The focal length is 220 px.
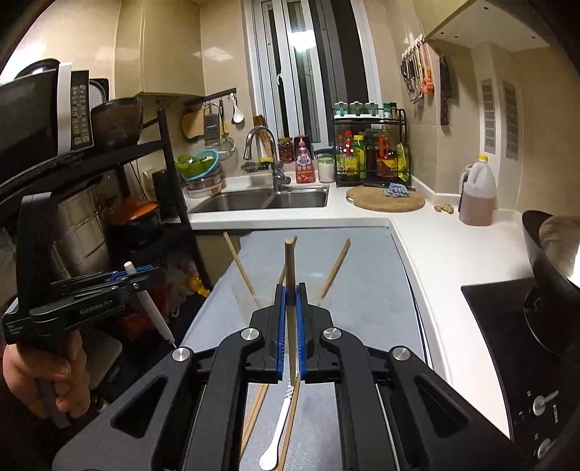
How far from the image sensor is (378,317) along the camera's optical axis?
407mm

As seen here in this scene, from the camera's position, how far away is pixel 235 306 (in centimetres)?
49.5

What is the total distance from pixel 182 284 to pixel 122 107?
81.7 centimetres

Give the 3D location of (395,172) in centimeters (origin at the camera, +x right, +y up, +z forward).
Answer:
(53.9, 33.1, 101.3)

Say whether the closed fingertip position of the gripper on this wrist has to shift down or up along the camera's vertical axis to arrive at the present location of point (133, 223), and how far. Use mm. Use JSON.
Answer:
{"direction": "up", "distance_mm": 88}

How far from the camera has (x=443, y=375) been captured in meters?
0.220

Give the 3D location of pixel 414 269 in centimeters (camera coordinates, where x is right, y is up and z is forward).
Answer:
(28.6, -7.4, 44.9)

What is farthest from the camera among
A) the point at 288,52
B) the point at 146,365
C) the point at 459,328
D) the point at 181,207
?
the point at 288,52

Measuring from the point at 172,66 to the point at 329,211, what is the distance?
44.22 inches

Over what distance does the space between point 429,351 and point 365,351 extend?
36.1 cm

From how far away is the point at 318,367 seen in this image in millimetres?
67

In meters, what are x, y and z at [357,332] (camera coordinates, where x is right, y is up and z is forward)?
(0.130, -0.183, 0.388)

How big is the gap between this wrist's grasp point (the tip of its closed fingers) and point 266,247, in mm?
604

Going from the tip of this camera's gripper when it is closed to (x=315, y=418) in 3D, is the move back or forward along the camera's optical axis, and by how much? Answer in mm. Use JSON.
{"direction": "forward", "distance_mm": 118}

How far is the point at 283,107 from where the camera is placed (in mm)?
1229

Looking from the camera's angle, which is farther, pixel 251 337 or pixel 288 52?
pixel 288 52

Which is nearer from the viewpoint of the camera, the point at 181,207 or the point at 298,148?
the point at 181,207

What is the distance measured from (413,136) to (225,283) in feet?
3.403

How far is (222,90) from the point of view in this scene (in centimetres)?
112.1

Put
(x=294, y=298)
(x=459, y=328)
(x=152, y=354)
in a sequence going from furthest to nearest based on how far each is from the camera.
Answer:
(x=152, y=354) > (x=459, y=328) > (x=294, y=298)

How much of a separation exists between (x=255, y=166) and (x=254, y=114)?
370 millimetres

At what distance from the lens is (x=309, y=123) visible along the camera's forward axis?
1.243 meters

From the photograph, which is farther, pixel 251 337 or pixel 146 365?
pixel 146 365

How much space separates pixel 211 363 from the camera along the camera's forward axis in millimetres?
68

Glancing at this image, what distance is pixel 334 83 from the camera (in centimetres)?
107.8

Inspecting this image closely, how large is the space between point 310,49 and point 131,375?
6.024 ft

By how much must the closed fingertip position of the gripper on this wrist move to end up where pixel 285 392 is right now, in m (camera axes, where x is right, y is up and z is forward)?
(-0.007, -0.213, 0.166)
